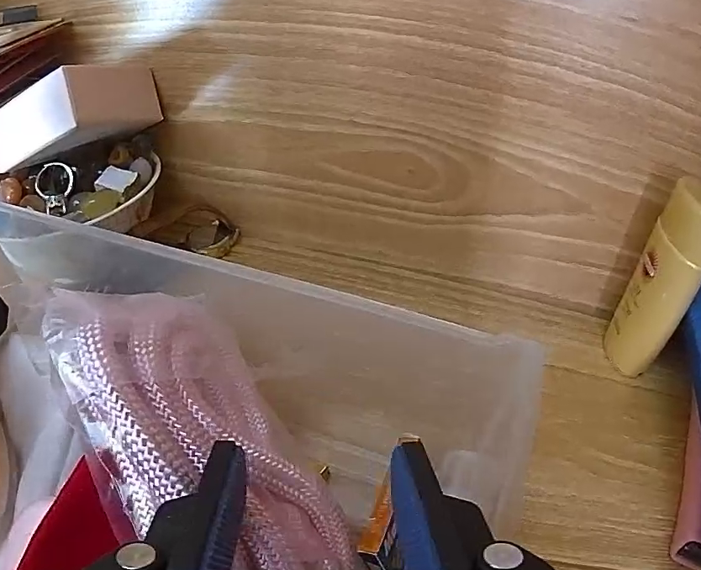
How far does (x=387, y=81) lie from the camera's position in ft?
0.796

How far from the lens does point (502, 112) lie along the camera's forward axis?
237 millimetres

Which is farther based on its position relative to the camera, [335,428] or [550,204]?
[550,204]

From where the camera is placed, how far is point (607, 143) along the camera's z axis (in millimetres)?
229

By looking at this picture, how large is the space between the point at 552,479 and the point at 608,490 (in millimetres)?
28

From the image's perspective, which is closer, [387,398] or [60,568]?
[60,568]

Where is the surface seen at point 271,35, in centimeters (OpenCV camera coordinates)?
(-3.8, -12.8, 24.2)

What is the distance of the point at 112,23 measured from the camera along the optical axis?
253 millimetres

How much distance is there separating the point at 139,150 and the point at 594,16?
0.244m

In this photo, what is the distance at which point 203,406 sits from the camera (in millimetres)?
132

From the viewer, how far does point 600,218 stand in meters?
0.252

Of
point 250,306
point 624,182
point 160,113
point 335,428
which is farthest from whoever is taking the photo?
point 160,113

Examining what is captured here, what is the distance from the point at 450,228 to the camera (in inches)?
11.04

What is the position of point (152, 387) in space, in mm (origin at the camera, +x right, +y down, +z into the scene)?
(-49, 25, 120)

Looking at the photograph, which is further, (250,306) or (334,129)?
(334,129)

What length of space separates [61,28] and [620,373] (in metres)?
0.378

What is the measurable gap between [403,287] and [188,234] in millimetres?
129

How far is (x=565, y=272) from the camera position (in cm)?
27.6

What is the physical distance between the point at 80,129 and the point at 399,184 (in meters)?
0.165

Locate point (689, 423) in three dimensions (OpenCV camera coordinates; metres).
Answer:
(0.178, 0.067, 0.222)

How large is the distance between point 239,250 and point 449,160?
133 mm

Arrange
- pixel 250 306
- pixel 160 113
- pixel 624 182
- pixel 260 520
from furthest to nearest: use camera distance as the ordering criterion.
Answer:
1. pixel 160 113
2. pixel 624 182
3. pixel 250 306
4. pixel 260 520

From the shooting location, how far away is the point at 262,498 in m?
0.126
